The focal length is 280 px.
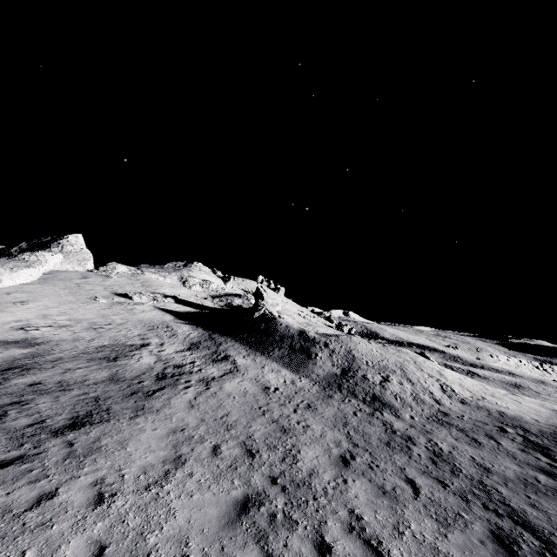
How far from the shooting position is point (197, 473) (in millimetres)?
7438

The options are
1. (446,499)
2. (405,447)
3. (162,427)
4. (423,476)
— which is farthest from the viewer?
(405,447)

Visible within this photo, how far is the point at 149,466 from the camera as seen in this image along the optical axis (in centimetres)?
740

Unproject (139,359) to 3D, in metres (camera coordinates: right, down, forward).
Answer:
(-8.64, 5.01, 17.33)

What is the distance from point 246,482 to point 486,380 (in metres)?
78.8

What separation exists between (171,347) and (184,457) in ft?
45.7

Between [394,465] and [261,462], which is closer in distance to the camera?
[261,462]

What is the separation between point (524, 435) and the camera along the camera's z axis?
42.9 ft

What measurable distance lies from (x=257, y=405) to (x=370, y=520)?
278 inches

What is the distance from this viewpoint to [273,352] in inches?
865

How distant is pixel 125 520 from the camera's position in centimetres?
555

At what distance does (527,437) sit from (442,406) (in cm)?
404

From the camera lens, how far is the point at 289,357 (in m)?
21.1

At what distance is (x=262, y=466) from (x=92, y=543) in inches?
170

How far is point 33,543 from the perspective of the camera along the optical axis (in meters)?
4.76

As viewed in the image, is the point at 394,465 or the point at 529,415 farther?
the point at 529,415

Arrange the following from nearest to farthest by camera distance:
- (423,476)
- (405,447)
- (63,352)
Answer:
(423,476)
(405,447)
(63,352)

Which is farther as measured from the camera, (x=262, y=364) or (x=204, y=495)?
(x=262, y=364)

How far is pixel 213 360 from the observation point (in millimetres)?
19297

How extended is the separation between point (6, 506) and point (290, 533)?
18.6 ft

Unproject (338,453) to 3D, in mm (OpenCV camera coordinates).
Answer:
(2030, 5972, 9484)

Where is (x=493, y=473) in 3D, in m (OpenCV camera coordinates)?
(7.15, 6.49, 9.25)

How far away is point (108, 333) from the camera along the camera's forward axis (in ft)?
68.7
